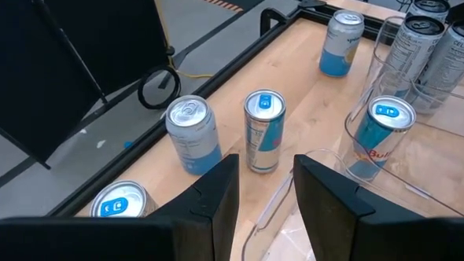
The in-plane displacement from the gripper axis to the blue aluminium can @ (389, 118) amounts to 153 mm to the right and 40 mm down.
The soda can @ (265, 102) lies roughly 213 mm from the fingertips.
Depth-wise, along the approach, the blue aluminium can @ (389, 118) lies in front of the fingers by 180 mm.
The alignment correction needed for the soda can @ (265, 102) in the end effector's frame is 11 mm to the right and 31 mm down.
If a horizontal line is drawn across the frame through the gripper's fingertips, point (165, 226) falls below it.
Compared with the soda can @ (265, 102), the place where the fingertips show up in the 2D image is lower.
